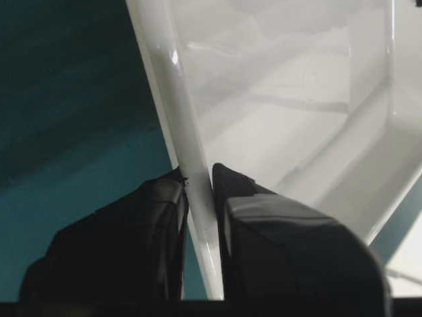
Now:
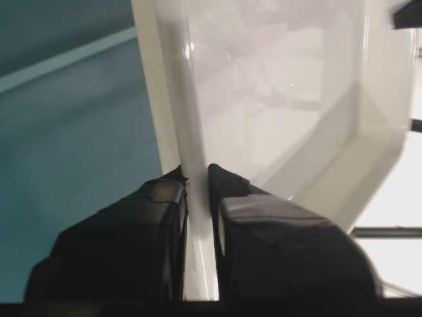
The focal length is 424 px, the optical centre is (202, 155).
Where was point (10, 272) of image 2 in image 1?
out of view
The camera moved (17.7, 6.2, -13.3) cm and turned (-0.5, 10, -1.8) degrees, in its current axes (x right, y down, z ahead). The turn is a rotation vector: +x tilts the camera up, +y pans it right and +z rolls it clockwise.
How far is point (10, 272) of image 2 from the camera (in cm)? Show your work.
In image 1: out of view, so can't triangulate
Depth ≈ 42.7 cm
